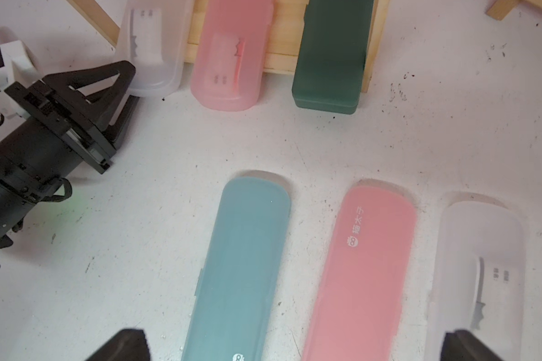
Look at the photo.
- With respect to the loose whitish case at (479, 280), what is the relative position of the loose pink case at (356, 308) along the camera's left/right, up/down and forward/back axes?
- Left 0.116 m, down 0.024 m and back 0.001 m.
- In the displayed image, does the loose whitish case at (479, 280) lie down or up relative to the dark green case at (334, 23)?
- Down.
- From the camera's view, does the dark green case at (334, 23) sit to the right or to the left of the loose whitish case at (479, 280)?
- Left.
- Quick question: the shelved pink case at (236, 23) or the teal case at (236, 299), which is farther from the gripper's fingertips?
- The shelved pink case.
